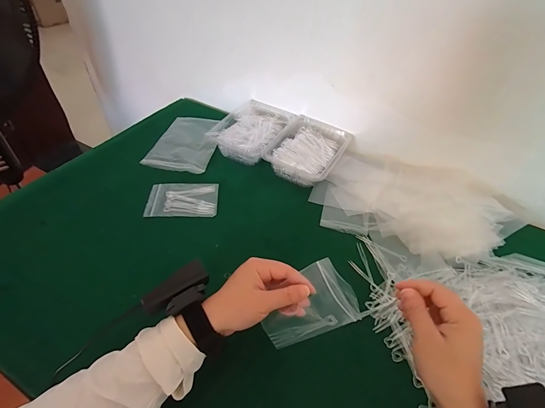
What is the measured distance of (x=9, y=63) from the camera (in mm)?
660

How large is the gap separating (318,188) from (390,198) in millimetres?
131

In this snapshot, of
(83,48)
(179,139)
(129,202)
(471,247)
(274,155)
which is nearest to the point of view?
(471,247)

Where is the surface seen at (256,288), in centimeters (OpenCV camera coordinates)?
(-1.7, 9.2, 32.6)

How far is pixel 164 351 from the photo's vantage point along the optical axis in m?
0.292

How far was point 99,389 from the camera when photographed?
27.1 centimetres

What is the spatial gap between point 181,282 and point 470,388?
0.920 ft

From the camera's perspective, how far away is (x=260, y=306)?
32.1cm

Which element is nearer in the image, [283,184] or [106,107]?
[283,184]

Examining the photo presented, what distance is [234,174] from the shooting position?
59.4 centimetres

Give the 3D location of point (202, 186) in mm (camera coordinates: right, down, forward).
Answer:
(-131, -33, 562)

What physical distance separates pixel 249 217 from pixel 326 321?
233mm

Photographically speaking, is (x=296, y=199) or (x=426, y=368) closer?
(x=426, y=368)

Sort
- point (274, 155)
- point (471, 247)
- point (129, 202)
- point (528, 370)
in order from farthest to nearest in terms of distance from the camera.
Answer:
1. point (274, 155)
2. point (129, 202)
3. point (471, 247)
4. point (528, 370)

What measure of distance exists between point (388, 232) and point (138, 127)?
57.3 centimetres

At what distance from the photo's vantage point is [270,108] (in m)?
0.686

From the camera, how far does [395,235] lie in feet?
1.625

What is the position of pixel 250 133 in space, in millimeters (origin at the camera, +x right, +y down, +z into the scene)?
(-44, -145, 615)

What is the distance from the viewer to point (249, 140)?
0.597 meters

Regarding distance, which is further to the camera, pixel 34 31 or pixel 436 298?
pixel 34 31

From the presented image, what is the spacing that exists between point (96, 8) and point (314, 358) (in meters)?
1.012

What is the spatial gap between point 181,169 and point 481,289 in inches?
20.83

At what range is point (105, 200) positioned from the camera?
49.1 cm
